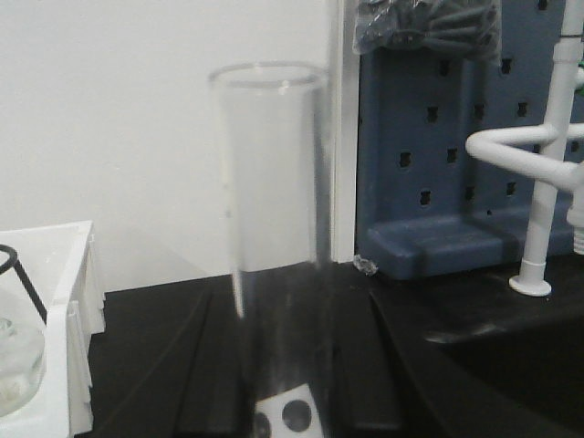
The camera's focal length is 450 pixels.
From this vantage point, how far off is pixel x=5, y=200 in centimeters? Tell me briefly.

Depth: 49.3cm.

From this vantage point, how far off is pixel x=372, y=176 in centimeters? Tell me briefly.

Depth: 58.1cm.

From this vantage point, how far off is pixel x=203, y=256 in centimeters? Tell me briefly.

Depth: 57.9cm.

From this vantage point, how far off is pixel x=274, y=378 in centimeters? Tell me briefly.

Depth: 9.0cm.

